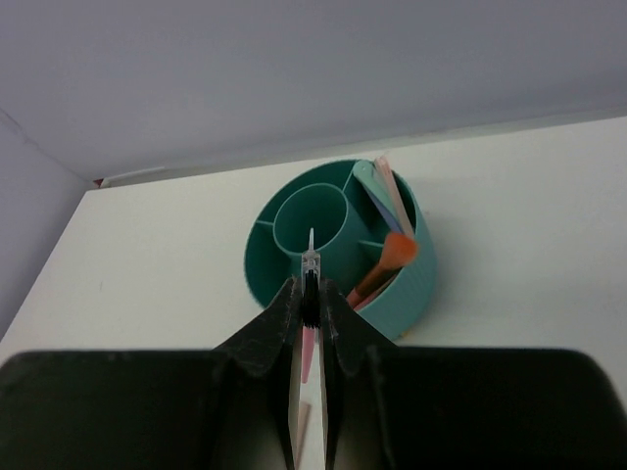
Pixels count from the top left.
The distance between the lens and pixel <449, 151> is 40.9 cm.
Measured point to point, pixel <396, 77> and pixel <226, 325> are 32.3 cm apart.
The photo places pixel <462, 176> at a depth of 38.4 cm.
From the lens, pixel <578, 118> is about 37.0 cm away.
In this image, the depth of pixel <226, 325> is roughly 42.3 cm.
